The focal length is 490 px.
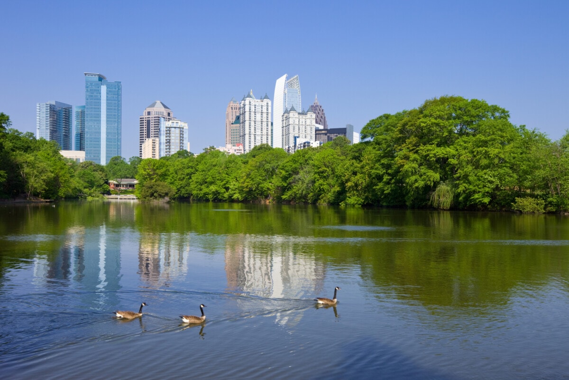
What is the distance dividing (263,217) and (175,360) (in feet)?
144

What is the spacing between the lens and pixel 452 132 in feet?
207

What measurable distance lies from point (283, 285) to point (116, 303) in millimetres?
5266

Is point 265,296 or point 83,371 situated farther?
point 265,296

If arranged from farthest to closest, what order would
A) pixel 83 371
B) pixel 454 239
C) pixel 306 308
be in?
pixel 454 239
pixel 306 308
pixel 83 371

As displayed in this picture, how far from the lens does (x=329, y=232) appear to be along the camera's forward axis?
34.1 meters

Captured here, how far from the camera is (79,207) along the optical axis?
74.6 m

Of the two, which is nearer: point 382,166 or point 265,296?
point 265,296

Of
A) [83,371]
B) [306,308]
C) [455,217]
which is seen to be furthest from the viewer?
[455,217]

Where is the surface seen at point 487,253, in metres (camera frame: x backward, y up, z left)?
(-23.28, -3.05, -9.71)

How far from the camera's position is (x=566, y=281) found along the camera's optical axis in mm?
16906

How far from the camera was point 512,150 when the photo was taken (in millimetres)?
58969

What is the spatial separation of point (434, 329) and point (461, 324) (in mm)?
897

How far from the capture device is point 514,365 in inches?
365

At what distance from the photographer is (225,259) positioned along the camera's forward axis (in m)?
21.5

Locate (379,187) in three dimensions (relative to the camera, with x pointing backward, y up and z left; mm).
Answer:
(-72625, 389, -14108)

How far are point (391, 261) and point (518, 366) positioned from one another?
465 inches

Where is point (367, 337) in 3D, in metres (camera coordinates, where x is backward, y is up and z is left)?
(-10.81, -3.26, -1.84)

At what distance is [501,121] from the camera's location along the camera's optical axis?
61.7 meters

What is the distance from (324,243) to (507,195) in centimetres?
4059

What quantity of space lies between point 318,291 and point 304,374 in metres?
6.30

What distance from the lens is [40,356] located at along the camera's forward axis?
9391 mm

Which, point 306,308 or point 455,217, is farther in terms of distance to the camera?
point 455,217
